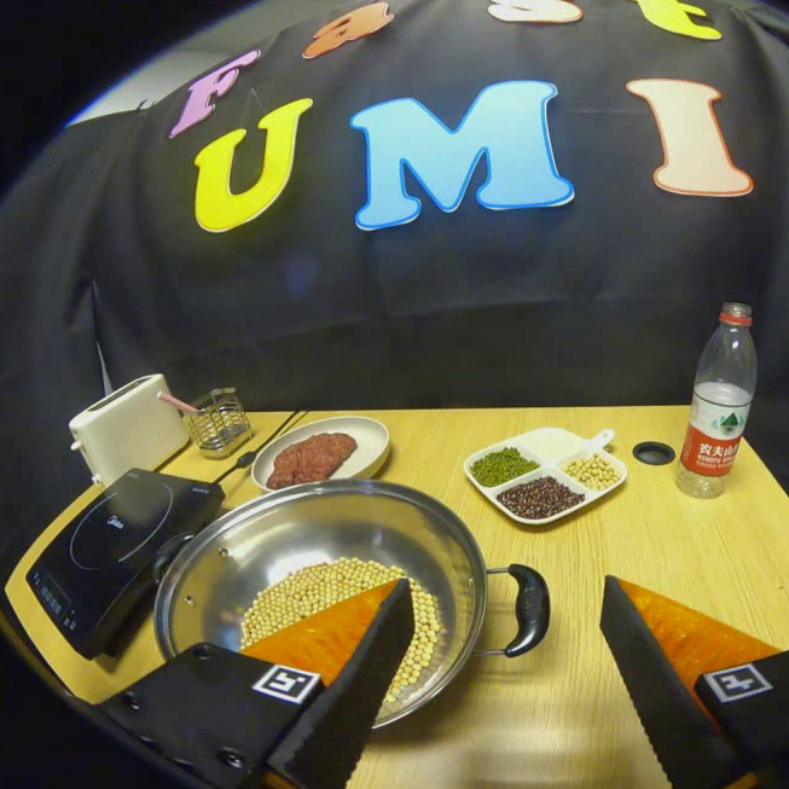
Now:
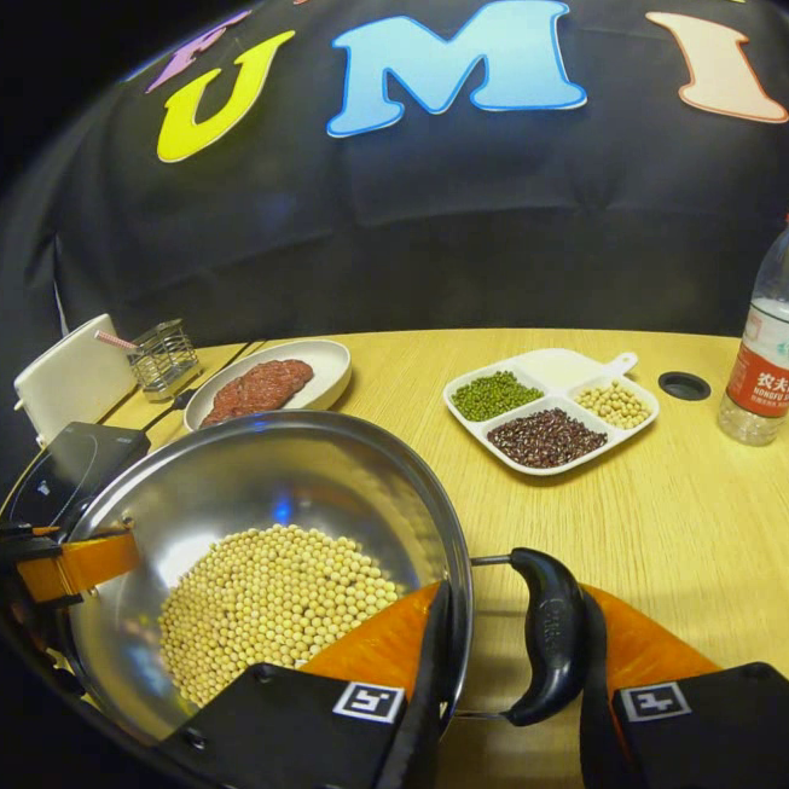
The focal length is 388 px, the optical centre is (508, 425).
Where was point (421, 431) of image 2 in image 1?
[447, 494]
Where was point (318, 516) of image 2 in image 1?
[378, 552]
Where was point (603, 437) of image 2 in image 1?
[582, 497]
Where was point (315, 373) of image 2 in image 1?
[359, 445]
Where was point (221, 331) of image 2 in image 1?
[268, 399]
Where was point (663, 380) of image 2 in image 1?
[638, 449]
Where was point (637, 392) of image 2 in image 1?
[611, 461]
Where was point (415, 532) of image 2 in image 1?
[452, 563]
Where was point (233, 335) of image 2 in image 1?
[279, 403]
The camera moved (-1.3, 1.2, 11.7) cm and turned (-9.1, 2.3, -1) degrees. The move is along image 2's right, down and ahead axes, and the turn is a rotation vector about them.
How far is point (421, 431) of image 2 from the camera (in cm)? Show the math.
In image 1: (447, 494)
Lens distortion: too large to triangulate
Estimated depth ≈ 34.0 cm
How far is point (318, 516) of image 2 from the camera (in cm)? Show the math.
In image 1: (378, 552)
Lens distortion: too large to triangulate
Estimated depth ≈ 24.0 cm
